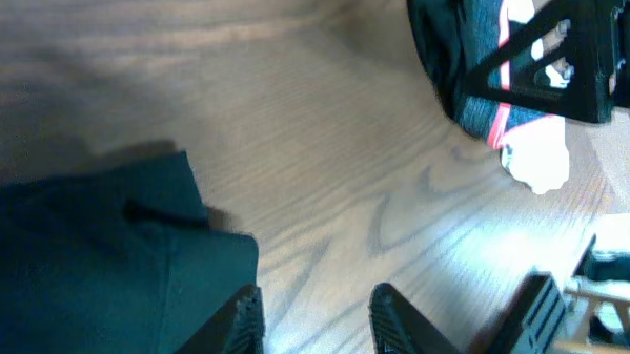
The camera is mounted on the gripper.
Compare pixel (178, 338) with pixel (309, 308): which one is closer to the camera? Of pixel (309, 308) and pixel (178, 338), the one nearer the lens is pixel (178, 338).
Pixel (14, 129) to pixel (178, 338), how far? A straight line from pixel (14, 129) to pixel (178, 338) would be 6.2 inches long.
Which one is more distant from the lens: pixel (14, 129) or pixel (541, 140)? Of pixel (14, 129) and pixel (541, 140), the one with the larger depth is pixel (541, 140).
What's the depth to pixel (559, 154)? The depth of pixel (559, 154) is 18.6 inches.
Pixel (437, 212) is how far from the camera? Pixel (437, 212) has a depth from the camera of 14.6 inches.
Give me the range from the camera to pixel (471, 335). The z-distance from the camera to pixel (471, 335) is 14.2 inches.
